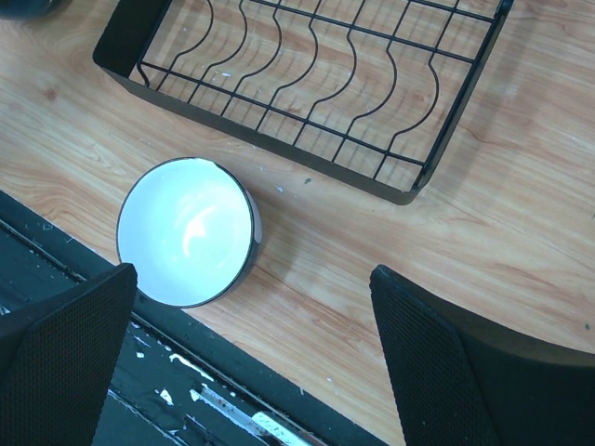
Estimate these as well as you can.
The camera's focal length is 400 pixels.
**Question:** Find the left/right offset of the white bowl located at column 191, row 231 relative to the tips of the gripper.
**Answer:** left by 60mm

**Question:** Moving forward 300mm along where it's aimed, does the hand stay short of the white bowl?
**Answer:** no

